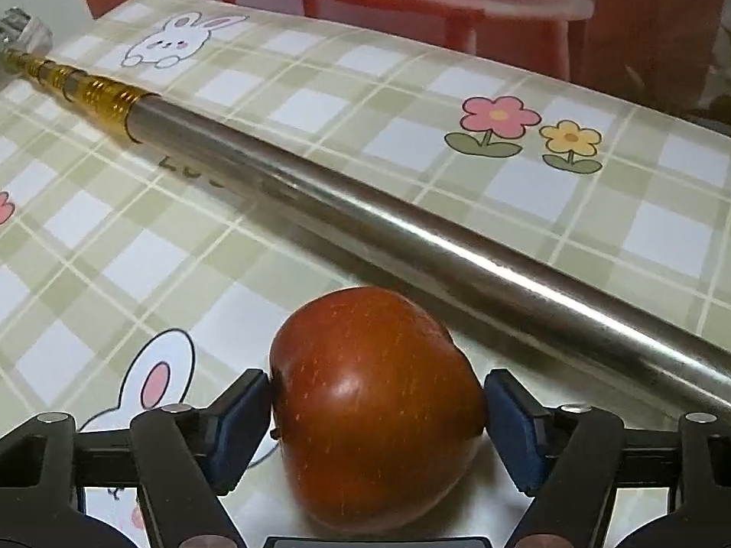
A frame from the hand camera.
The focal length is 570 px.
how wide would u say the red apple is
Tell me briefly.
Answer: Around 4.8 centimetres, I'd say.
